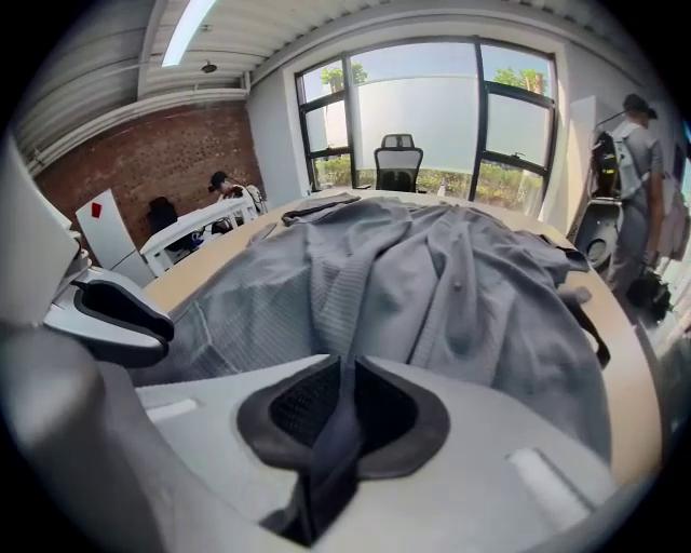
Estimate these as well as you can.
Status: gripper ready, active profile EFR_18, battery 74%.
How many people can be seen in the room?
There are two people in view.
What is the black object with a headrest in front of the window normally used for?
Sitting on
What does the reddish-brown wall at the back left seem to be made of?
Brick
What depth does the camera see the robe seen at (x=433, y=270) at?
It's roughly 169 millimeters from the lens.
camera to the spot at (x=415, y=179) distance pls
Somewhere near 1463 millimeters.
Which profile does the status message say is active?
The active profile is EFR_18.
